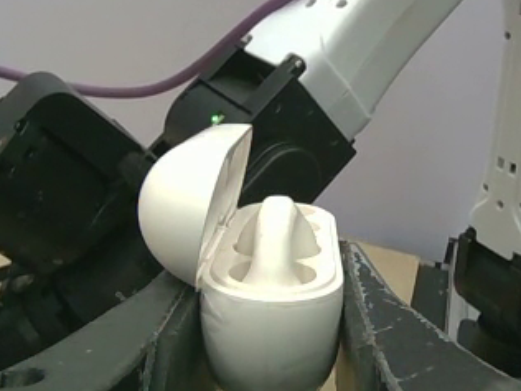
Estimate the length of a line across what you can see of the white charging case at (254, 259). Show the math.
True size ≈ 4.9 cm
Opposite edges: (192, 137), (319, 385)
Apparent size = √((319 − 192)² + (385 − 137)²) = 279 px
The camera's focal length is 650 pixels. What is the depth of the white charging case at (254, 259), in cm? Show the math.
Depth = focal length × true size ÷ apparent size = 650 × 4.9 ÷ 279 = 11.4 cm
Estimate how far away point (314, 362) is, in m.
0.10
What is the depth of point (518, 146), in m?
0.42
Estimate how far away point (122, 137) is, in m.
0.26
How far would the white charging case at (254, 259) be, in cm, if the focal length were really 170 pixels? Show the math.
Depth = focal length × true size ÷ apparent size = 170 × 4.9 ÷ 279 = 3.0 cm
